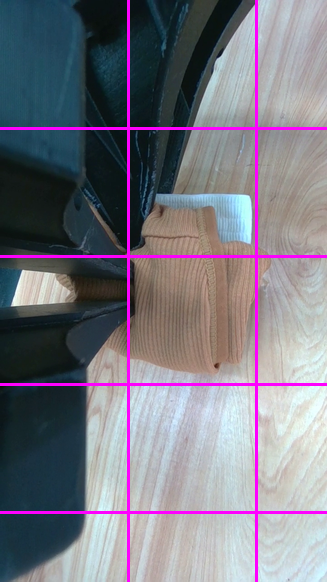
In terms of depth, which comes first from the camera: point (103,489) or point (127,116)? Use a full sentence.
Depth-wise, of point (103,489) and point (127,116), the nearer is point (127,116).
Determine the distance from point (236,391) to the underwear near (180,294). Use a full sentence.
Measured point to point, point (236,391) and the underwear near (180,294) are 0.06 m apart.
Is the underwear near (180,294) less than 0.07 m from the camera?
No.
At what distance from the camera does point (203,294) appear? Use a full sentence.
The range from the camera to point (203,294) is 0.12 m.
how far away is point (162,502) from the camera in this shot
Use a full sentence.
By my estimate, point (162,502) is 0.14 m from the camera.
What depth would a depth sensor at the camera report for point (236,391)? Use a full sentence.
The depth of point (236,391) is 0.15 m.
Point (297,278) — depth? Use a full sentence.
Measured from the camera, point (297,278) is 0.15 m away.
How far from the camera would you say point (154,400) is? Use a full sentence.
Point (154,400) is at a depth of 0.15 m.
